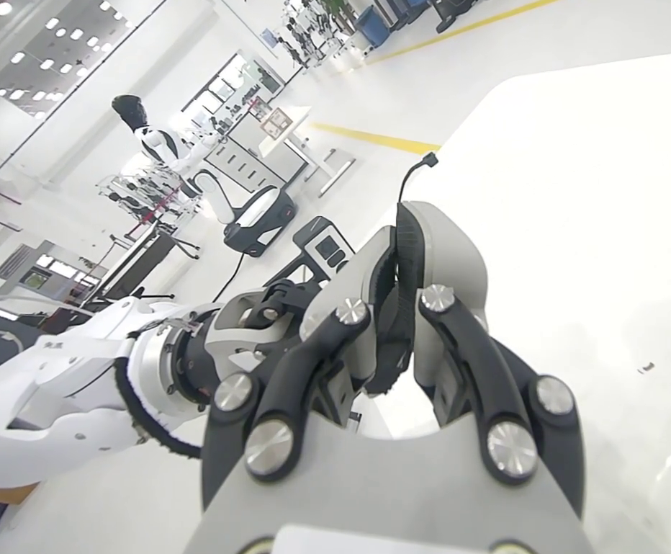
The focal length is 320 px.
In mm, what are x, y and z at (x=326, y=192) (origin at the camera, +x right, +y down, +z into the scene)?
(-60, -747, 2770)

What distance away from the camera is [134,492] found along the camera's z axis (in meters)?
2.346

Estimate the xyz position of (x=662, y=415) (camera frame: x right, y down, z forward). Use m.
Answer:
(0.232, 0.098, 0.209)

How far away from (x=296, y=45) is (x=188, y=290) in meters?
4.195

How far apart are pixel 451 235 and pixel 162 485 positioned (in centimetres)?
249.2

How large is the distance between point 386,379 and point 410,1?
197.32 inches

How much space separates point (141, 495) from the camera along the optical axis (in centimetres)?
227.6

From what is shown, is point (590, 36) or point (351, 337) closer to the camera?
point (351, 337)

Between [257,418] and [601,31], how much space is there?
7.496ft

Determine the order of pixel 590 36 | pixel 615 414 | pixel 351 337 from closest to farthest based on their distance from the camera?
1. pixel 351 337
2. pixel 615 414
3. pixel 590 36

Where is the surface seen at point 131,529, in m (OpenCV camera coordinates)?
(-1.000, 1.256, 2.148)

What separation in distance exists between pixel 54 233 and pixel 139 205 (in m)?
1.344

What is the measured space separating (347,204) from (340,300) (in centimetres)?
232.4

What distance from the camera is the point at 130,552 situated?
203.3 centimetres

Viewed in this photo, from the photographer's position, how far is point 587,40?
1.318 meters

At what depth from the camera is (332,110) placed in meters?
3.999

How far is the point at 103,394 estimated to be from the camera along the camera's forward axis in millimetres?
261

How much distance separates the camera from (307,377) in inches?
2.97

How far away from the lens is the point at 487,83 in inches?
70.60

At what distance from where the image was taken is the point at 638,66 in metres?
0.328

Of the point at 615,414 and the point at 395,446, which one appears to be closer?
the point at 395,446

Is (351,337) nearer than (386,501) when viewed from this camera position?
No

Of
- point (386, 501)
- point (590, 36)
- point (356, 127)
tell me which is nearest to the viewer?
point (386, 501)
